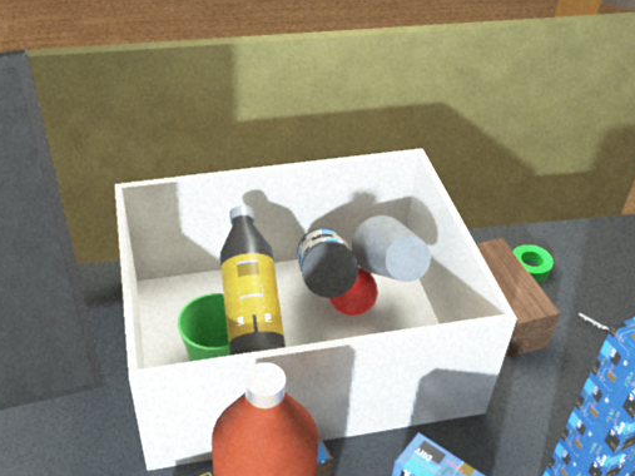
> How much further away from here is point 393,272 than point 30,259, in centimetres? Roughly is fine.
27
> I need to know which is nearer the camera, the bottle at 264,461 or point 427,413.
bottle at 264,461
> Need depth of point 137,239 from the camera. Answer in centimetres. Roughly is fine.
102
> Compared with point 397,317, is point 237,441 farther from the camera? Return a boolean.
False
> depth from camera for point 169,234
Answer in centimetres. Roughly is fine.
103
